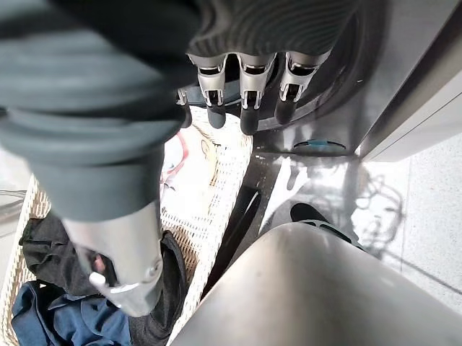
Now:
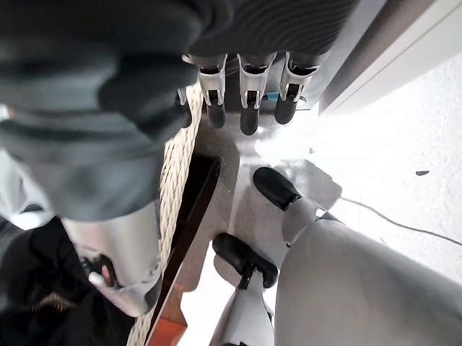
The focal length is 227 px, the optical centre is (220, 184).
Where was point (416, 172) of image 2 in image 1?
out of view
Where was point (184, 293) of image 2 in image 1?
hidden
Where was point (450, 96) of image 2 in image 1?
out of view
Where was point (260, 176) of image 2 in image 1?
[297, 212]
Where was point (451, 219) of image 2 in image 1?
out of view
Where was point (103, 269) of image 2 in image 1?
on the gripper
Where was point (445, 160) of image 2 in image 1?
out of view
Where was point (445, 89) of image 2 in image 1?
out of view
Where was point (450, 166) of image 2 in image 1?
out of view
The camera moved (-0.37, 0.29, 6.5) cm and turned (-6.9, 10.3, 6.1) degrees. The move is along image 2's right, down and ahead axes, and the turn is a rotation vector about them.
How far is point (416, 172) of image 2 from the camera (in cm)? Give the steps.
Match in image 1: out of view, so can't triangulate
Depth by eye ~ 57.0 cm
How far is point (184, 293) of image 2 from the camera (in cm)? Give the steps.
Match in image 1: hidden, so can't triangulate
Depth by eye ~ 70.4 cm
